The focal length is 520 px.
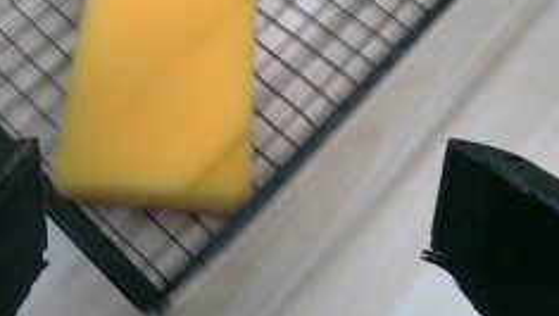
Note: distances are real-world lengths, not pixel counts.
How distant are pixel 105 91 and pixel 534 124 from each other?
0.18 metres

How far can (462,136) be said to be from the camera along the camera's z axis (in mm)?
233

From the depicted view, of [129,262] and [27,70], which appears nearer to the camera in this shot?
[129,262]

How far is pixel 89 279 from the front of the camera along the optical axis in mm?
194

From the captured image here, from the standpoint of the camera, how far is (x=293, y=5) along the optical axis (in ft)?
0.79

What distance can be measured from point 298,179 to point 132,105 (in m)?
0.07

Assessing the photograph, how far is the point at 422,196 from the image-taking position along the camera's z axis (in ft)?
0.73

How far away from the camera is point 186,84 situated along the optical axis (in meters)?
0.19

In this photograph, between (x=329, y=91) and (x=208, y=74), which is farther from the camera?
(x=329, y=91)

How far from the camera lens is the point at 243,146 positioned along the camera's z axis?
186 mm

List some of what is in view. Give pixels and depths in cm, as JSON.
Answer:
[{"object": "sponge", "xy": [160, 72], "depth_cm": 18.8}]

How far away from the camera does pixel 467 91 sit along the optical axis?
24.0 centimetres

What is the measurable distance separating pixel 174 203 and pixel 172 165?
14mm

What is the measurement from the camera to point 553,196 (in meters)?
0.08

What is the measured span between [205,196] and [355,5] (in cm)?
12.2

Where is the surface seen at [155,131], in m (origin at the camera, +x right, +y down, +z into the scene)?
(-0.045, -0.009, 0.181)

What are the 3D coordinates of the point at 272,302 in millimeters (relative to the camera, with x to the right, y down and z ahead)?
(-4, 55, 203)

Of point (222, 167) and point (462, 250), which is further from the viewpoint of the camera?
point (222, 167)
